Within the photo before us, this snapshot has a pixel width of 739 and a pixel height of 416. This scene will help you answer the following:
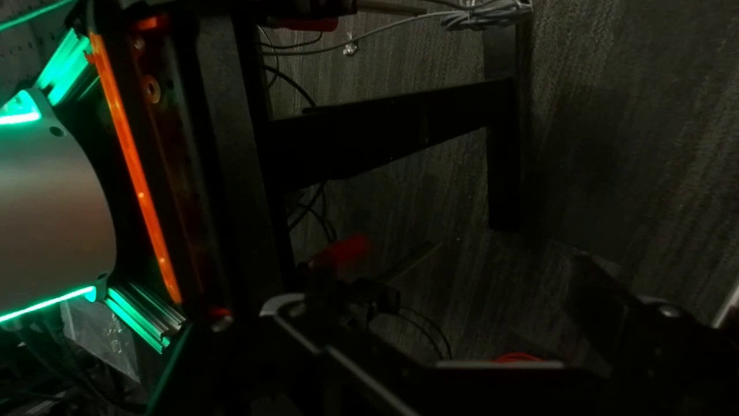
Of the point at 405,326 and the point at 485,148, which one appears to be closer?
the point at 485,148

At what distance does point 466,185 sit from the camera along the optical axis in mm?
1110

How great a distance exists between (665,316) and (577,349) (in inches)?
42.24

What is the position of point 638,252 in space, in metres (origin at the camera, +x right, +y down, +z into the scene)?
(0.587, 0.094, 0.935)

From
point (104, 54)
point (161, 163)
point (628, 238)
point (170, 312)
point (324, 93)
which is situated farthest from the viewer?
point (324, 93)

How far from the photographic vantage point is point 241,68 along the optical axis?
25.3cm

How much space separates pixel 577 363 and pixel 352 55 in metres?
1.000

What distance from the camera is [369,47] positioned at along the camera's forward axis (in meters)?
1.149

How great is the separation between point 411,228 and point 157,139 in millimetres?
1000

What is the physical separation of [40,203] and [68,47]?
0.115 m

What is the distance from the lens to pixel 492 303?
1.176 metres

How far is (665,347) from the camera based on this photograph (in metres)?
0.093

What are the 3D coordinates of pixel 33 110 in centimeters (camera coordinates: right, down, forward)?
(-26.4, -7.8, 33.1)

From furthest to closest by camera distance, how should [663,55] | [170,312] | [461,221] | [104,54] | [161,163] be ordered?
[461,221] > [663,55] > [170,312] > [161,163] > [104,54]

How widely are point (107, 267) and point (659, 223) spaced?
0.988 m

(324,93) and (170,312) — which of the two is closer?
(170,312)

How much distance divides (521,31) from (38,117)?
867mm

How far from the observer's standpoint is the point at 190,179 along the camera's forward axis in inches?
11.98

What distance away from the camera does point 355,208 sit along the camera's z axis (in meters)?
1.357

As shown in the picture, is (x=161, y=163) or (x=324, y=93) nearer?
(x=161, y=163)

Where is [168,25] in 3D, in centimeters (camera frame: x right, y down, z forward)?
(-12.4, -11.3, 25.9)

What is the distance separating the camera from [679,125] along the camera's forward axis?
82.2 cm

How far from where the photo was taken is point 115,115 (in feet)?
0.930
